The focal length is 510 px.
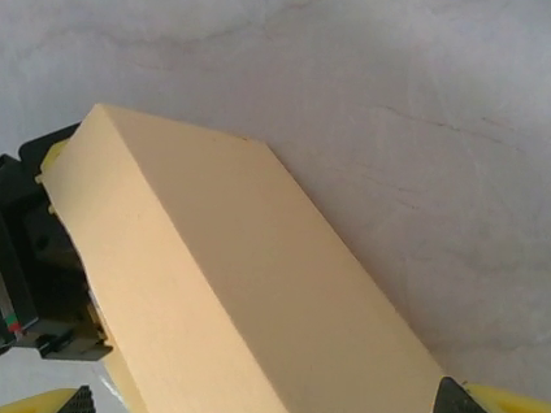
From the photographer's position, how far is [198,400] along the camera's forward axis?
0.136m

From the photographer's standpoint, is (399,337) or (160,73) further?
(160,73)

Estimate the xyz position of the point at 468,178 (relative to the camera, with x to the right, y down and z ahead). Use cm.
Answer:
(8.0, -1.1, 21.4)

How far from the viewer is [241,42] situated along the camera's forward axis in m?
0.272

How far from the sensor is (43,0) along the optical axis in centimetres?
35.9

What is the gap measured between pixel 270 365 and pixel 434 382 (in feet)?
0.258

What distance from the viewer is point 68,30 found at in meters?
0.345

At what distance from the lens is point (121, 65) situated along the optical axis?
0.319m

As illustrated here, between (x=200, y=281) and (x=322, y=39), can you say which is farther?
(x=322, y=39)

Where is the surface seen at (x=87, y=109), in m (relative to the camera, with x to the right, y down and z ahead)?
(-0.125, -0.064, 0.336)

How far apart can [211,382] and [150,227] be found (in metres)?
0.051

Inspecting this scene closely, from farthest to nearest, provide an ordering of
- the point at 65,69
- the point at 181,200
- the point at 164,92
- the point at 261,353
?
the point at 65,69, the point at 164,92, the point at 181,200, the point at 261,353

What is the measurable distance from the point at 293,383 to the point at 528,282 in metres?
0.119

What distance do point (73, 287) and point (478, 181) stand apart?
173 mm

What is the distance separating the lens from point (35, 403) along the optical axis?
0.080 meters

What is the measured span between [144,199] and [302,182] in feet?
0.357

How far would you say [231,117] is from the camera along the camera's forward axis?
27.5 centimetres

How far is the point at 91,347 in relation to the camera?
22.0 cm

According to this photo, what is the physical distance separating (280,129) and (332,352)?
0.445ft

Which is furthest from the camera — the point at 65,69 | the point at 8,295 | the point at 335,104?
the point at 65,69

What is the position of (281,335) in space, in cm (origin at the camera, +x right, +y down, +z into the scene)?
(0.2, 3.7, 14.5)

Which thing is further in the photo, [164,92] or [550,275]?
[164,92]

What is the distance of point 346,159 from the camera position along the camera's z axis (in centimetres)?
24.1
